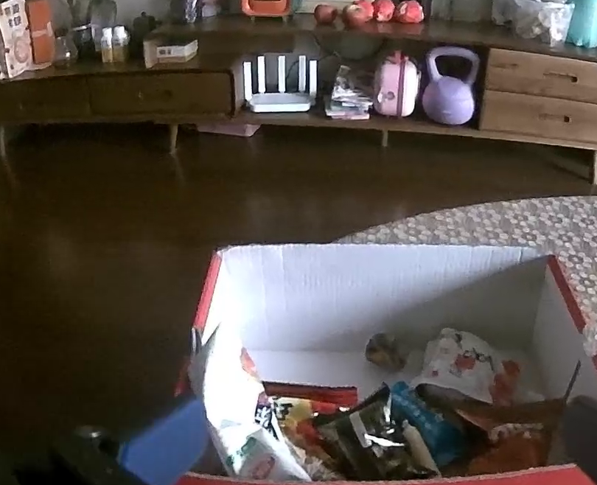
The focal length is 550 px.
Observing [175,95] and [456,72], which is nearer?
[456,72]

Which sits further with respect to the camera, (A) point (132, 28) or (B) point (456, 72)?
(A) point (132, 28)

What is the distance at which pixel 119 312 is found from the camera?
132.7 centimetres

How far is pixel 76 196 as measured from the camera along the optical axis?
180.4 centimetres

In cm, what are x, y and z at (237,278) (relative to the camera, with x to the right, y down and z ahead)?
(-5.0, 2.9, 44.6)

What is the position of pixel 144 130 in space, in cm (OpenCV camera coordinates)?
(-65.3, -46.3, 220.6)

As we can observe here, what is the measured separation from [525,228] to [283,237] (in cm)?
96.1

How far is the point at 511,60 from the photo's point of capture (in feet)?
5.222

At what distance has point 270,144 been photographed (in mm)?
2047

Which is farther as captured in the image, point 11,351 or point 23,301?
point 23,301

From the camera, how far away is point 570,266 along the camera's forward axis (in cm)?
57.6

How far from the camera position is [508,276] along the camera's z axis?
1.414ft

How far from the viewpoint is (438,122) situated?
178.4 cm

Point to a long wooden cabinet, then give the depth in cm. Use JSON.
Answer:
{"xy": [554, 99], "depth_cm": 163.1}

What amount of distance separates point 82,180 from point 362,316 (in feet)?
5.557

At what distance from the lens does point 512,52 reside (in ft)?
5.175

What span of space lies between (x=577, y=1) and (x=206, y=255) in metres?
1.426

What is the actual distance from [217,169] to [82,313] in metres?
0.763
